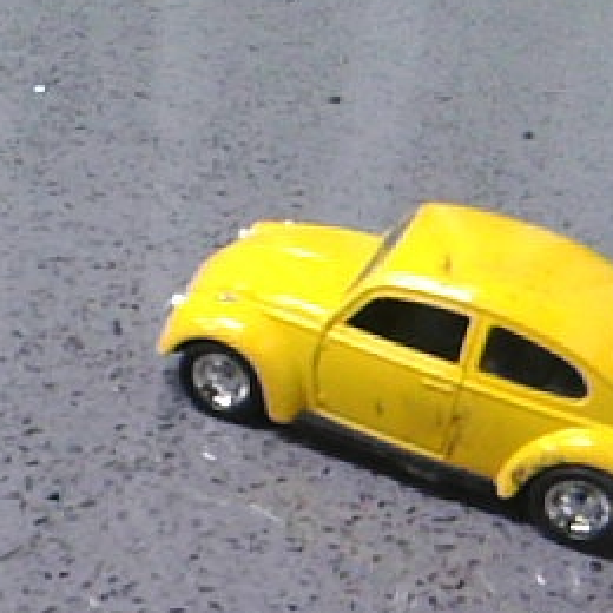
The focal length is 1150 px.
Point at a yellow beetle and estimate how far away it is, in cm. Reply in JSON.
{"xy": [463, 373], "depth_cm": 19.8}
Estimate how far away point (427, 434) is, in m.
0.206
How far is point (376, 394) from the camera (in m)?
0.206
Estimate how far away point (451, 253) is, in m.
0.202
